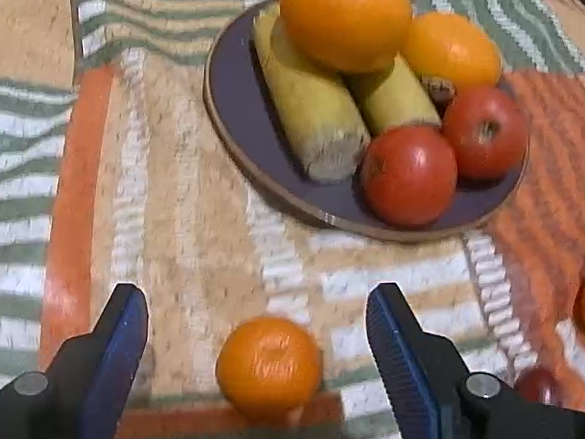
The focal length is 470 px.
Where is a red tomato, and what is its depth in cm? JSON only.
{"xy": [408, 172], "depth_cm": 19.3}
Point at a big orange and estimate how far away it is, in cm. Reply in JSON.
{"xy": [344, 14], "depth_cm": 19.7}
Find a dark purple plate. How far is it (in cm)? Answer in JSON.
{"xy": [234, 89], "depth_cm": 24.3}
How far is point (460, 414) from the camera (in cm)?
6.8
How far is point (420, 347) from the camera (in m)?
0.09
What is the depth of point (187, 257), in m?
0.20
